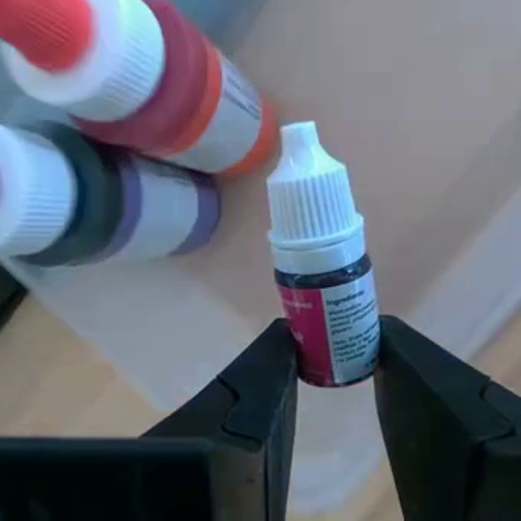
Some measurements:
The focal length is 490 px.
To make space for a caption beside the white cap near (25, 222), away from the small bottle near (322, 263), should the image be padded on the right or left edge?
Left
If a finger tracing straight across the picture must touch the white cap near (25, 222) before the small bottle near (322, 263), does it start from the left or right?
Left
